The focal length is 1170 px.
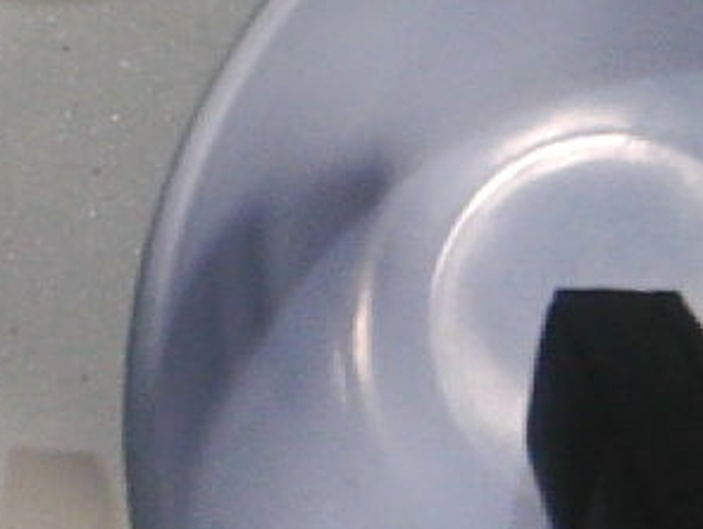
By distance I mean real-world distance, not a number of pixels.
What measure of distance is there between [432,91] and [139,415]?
6.5 centimetres

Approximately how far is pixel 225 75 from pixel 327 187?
0.135ft

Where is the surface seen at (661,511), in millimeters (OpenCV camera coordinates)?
(21, 17, 87)

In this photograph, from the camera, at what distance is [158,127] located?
17.1 centimetres

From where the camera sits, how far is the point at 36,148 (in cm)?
17.0

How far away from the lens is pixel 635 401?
0.098 metres

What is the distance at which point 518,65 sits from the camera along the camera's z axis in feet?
0.539

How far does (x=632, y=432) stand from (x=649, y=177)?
9.4 centimetres

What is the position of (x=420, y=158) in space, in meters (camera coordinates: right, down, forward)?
(0.010, -0.015, 0.171)

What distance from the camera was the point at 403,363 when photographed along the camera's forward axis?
0.582ft

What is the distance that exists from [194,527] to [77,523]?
0.052 meters

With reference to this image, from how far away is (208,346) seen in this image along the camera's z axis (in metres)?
0.135

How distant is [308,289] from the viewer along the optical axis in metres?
0.163

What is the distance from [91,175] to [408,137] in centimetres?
4.7

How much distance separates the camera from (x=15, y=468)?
0.173 meters

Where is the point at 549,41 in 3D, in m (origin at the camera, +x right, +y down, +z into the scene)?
(0.027, -0.031, 0.162)

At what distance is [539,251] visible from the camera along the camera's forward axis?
0.590 feet

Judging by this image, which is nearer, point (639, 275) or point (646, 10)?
point (646, 10)

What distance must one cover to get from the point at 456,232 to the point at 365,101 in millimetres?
34

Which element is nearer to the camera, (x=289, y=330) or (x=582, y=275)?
(x=289, y=330)
